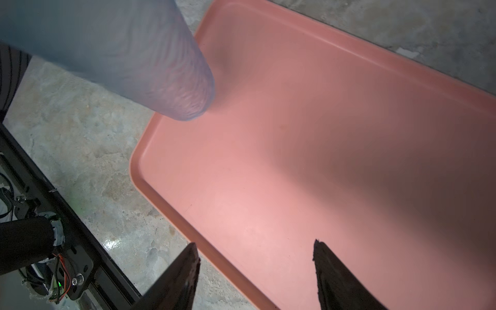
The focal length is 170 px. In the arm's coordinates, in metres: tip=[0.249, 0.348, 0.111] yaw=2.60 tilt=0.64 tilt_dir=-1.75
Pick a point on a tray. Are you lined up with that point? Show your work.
Tray: pixel (340, 145)
Spot straight below the gripper: (275, 214)
Error right in the image: about 0.068 m
Error up in the image: about 0.069 m
Image right, in the arm's axes = (cos(yaw), sin(yaw)) = (cos(2.60), sin(2.60)) = (-0.857, 0.516)
Image up, in the arm's axes = (-sin(yaw), cos(yaw)) = (-0.516, -0.857)
Move = error right * image right + error up * image up = 0.068 * (-0.857, 0.516) + 0.069 * (-0.516, -0.857) = (-0.094, -0.024) m
Target = tip + move = (0.249, 0.348) + (-0.094, -0.024) = (0.155, 0.324) m
Length of the move = sqrt((-0.094)^2 + (-0.024)^2) = 0.097 m
Lined up (within 0.02 m)? 0.097 >= 0.02, so no
